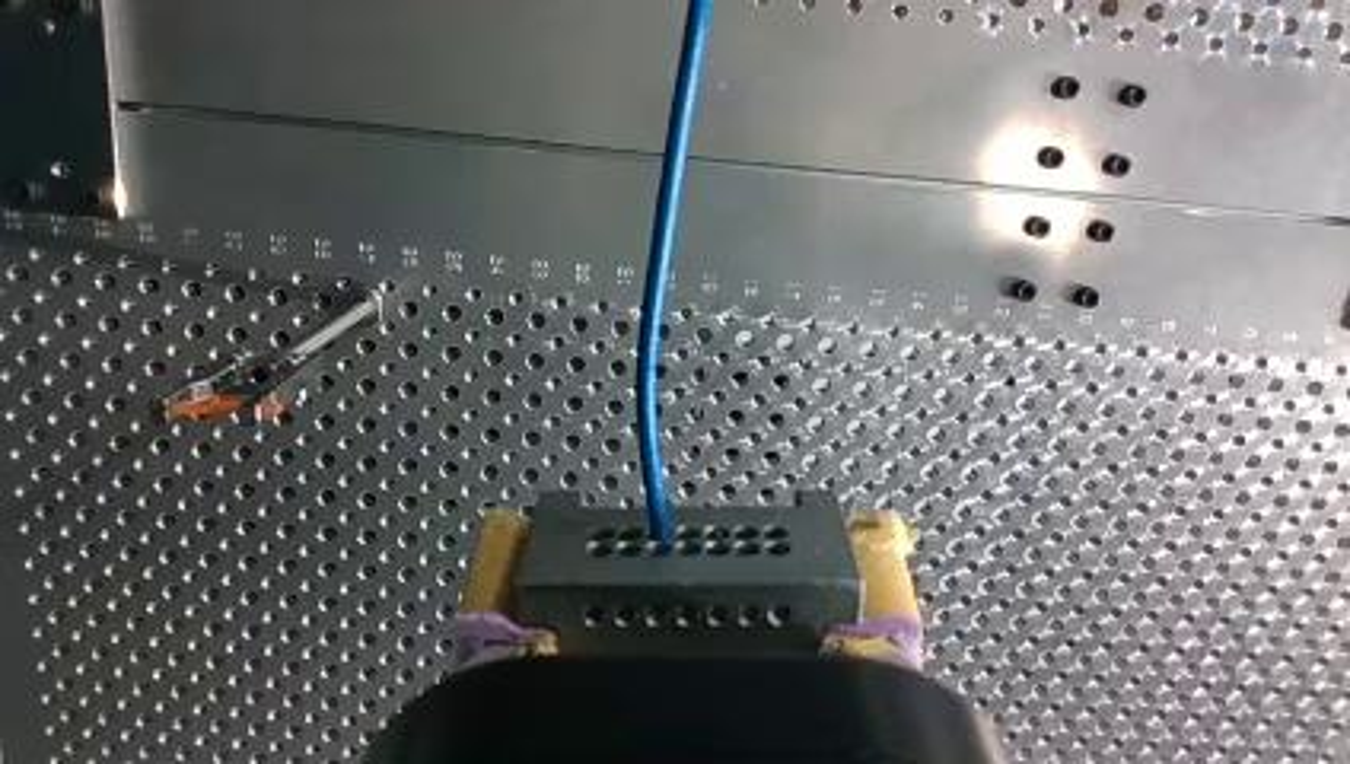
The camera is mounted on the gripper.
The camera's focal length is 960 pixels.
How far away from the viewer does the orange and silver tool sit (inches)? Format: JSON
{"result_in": 12.3}
